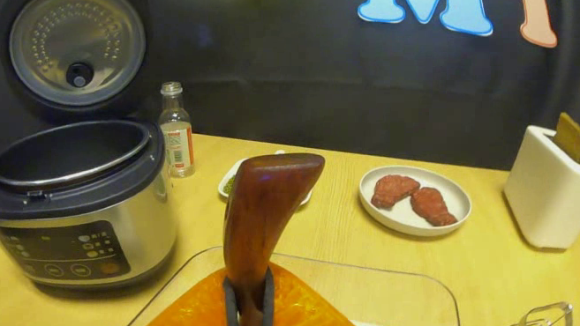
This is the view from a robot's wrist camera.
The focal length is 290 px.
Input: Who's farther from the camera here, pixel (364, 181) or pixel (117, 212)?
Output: pixel (364, 181)
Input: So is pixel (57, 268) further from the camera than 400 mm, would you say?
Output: no
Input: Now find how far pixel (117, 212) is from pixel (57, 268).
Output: approximately 114 mm
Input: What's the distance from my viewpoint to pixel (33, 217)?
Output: approximately 155 mm
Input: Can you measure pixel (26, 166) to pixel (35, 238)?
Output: approximately 150 mm
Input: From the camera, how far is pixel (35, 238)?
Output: approximately 166 mm
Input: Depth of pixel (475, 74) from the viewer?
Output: approximately 596 mm
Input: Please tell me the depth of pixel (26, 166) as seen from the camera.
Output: approximately 242 mm
